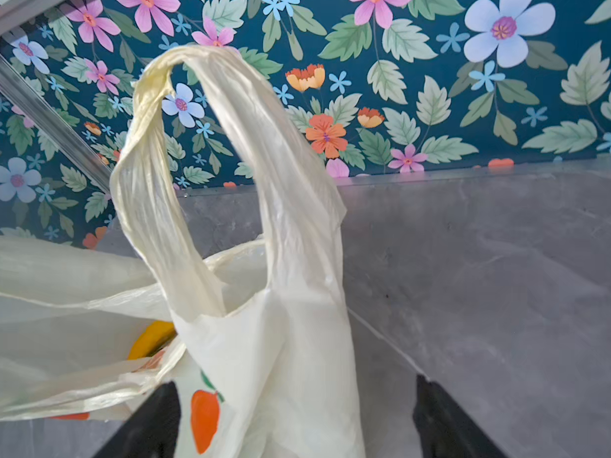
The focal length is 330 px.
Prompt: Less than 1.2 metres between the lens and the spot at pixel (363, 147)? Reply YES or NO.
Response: YES

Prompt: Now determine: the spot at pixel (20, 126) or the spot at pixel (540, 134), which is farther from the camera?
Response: spot at pixel (20, 126)

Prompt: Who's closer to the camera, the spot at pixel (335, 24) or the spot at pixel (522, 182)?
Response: spot at pixel (335, 24)

